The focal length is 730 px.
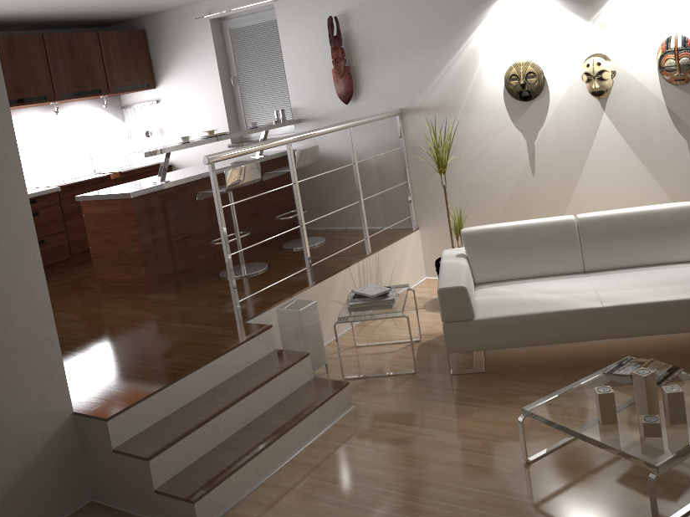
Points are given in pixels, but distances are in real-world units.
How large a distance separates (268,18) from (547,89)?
286 cm

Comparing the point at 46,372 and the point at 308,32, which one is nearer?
the point at 46,372

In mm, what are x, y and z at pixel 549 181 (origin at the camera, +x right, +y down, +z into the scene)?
(1575, -588, 5601)

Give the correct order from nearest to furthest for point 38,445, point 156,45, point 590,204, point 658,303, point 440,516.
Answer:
point 440,516 → point 38,445 → point 658,303 → point 590,204 → point 156,45

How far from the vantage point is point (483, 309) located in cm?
430

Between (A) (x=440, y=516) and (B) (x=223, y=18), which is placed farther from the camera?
(B) (x=223, y=18)

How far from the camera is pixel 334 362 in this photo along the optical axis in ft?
16.2

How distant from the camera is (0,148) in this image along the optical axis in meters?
3.27

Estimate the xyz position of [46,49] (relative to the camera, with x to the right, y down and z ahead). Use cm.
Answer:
(-279, -194, 664)

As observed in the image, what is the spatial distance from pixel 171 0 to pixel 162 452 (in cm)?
462

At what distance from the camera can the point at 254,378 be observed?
13.4 feet

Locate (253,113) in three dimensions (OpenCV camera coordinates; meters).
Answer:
(-0.92, -1.45, 7.25)

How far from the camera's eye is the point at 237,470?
3506mm

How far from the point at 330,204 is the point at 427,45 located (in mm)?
1795

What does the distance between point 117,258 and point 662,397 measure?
4.09m

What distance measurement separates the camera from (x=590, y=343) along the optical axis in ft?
15.0

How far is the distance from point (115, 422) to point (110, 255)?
2.47 metres

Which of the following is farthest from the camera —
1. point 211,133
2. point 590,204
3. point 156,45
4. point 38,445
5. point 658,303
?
point 156,45

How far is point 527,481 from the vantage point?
330 cm

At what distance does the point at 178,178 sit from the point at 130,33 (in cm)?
245

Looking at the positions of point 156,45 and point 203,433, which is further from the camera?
point 156,45

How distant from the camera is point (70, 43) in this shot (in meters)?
6.84

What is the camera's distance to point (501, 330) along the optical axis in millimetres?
4188
